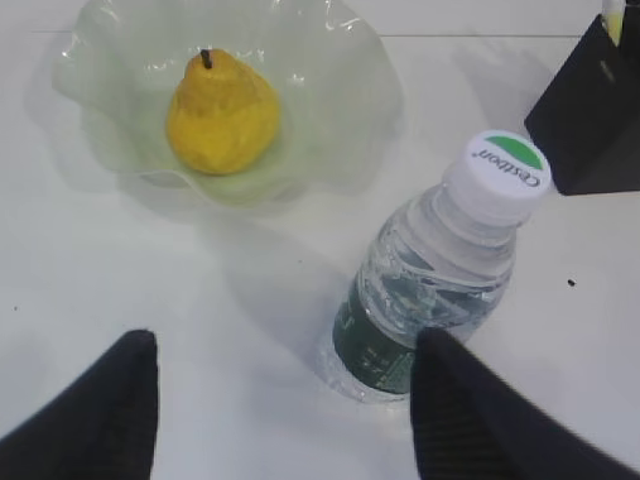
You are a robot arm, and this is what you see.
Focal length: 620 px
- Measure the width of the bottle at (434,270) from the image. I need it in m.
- 0.055 metres
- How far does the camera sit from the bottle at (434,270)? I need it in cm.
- 24.3 centimetres
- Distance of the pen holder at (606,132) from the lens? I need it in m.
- 0.401 metres
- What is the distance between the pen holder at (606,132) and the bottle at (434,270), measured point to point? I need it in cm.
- 23.0 centimetres
